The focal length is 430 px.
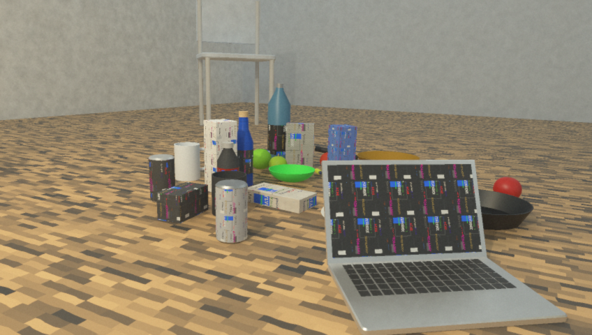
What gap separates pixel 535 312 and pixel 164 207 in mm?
763

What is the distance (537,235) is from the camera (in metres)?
0.97

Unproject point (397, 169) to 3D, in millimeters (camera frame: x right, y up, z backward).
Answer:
(196, -3, -825)

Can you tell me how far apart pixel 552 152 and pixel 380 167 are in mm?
1732

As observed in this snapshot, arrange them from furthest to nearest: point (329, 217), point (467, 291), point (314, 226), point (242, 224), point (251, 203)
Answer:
point (251, 203)
point (314, 226)
point (242, 224)
point (329, 217)
point (467, 291)

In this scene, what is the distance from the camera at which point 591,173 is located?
5.451 feet

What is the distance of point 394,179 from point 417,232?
108mm

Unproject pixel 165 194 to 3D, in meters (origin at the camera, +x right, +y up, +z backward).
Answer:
(-0.300, -0.062, -0.985)

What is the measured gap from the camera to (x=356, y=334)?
0.58 meters

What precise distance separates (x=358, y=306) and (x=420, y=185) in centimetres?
30.0

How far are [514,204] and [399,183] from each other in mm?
477

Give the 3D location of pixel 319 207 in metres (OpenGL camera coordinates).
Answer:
(0.062, -0.107, -1.135)

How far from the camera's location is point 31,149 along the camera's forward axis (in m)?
1.84

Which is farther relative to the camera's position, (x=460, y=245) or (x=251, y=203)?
(x=251, y=203)

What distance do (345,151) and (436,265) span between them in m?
0.64

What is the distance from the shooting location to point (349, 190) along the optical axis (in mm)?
801

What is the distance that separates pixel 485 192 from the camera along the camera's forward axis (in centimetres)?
118.0

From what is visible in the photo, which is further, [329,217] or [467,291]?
[329,217]

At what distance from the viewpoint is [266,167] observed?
156.3 cm

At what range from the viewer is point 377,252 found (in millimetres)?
785

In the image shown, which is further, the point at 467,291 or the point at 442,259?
the point at 442,259

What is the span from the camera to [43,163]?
5.176ft

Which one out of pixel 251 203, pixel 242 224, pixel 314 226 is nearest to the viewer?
pixel 242 224
